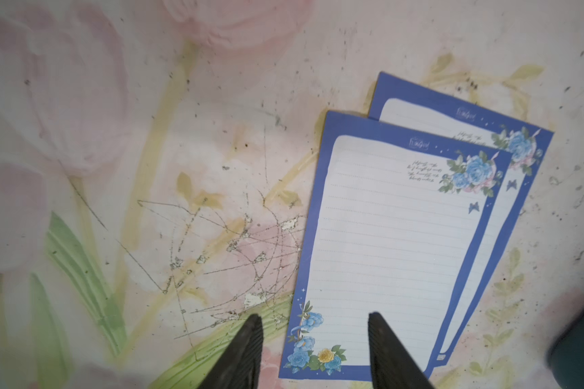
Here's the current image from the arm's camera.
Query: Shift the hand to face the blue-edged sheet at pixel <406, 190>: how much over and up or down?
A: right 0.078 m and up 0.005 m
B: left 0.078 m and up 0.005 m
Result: A
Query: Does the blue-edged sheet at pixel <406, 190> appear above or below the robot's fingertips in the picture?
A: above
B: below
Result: A
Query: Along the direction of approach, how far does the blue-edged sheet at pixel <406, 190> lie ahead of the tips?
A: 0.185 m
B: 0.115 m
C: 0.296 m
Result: B
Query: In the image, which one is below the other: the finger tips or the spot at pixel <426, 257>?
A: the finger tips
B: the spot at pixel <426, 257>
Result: A
